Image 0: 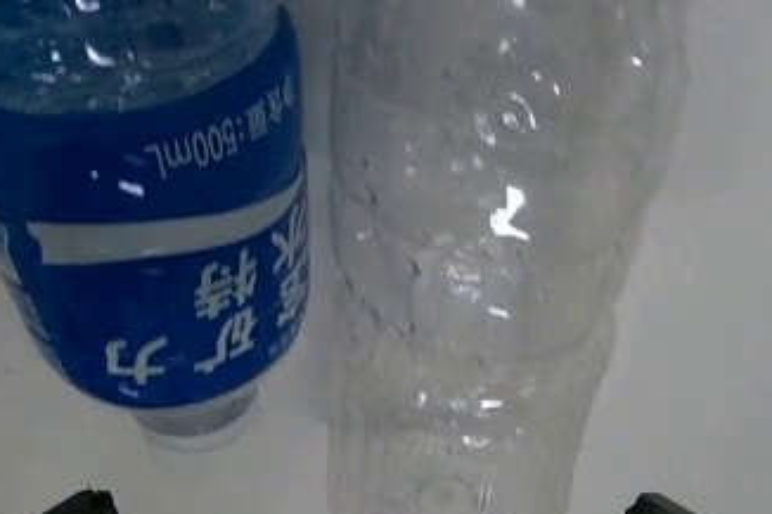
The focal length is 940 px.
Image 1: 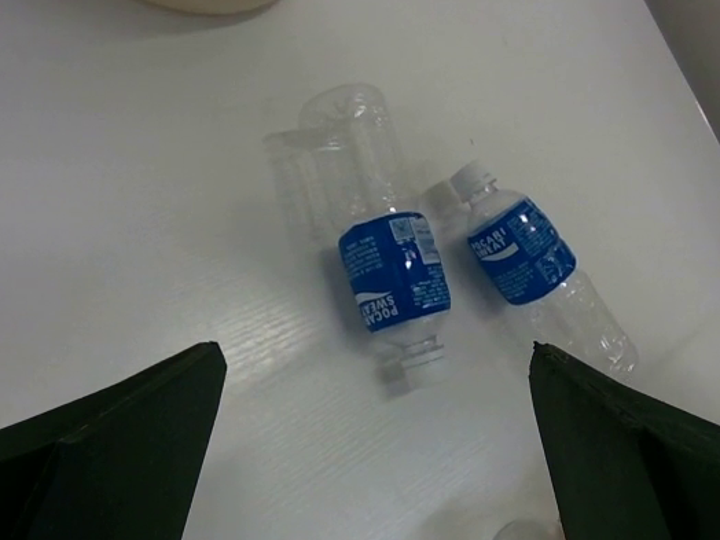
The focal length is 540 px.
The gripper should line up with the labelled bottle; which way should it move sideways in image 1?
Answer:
right
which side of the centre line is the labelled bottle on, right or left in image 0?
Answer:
left
